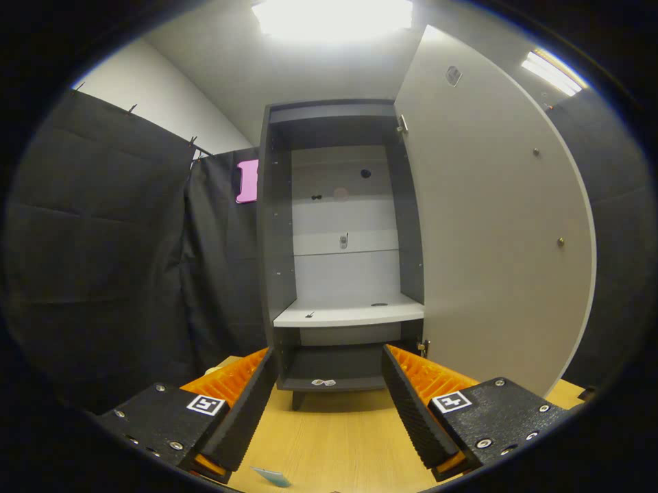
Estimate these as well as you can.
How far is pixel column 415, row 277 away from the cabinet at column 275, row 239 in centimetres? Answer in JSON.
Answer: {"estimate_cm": 38.3}
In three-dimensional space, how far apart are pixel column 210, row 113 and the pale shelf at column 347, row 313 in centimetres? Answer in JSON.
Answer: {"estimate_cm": 222.2}
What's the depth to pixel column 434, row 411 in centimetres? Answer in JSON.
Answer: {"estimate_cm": 5.7}
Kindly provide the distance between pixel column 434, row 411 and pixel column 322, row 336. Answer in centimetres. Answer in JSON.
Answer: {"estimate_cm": 69.2}
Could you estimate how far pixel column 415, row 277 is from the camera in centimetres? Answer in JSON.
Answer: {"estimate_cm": 56.5}
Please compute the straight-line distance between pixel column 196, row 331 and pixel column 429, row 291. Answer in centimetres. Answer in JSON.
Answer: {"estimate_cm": 102.7}
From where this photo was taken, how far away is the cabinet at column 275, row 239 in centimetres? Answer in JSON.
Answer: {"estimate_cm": 54.5}
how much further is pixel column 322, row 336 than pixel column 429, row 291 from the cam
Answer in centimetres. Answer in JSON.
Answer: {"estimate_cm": 27.0}
